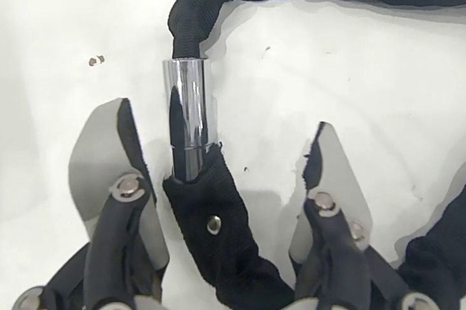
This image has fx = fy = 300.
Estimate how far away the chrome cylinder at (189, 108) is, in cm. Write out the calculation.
Actual size ≈ 4.7 cm
Edges: (185, 58), (196, 176)
Apparent size = √((196 − 185)² + (176 − 58)²) = 119 px
Depth = focal length × actual size ÷ apparent size = 300 × 4.7 ÷ 119 = 11.8 cm
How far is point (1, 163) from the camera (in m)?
0.159
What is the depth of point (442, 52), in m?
0.148
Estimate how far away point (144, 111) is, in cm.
15.8
